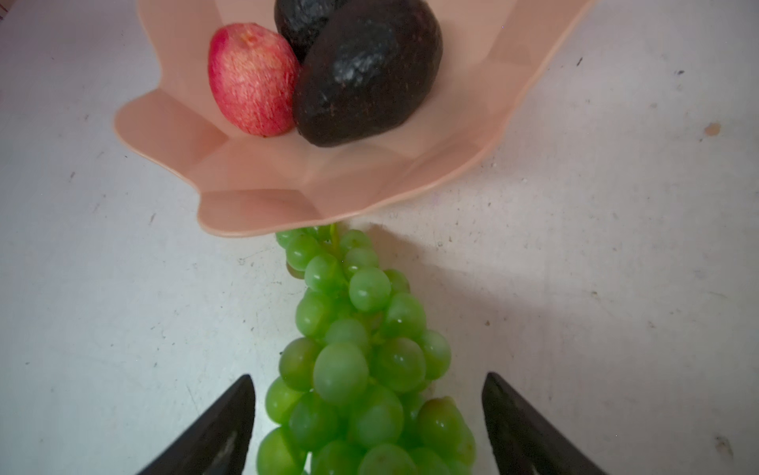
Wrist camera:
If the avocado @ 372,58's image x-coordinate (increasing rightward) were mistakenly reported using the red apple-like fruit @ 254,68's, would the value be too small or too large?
too small
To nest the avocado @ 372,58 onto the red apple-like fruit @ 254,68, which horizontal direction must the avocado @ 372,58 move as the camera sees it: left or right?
left
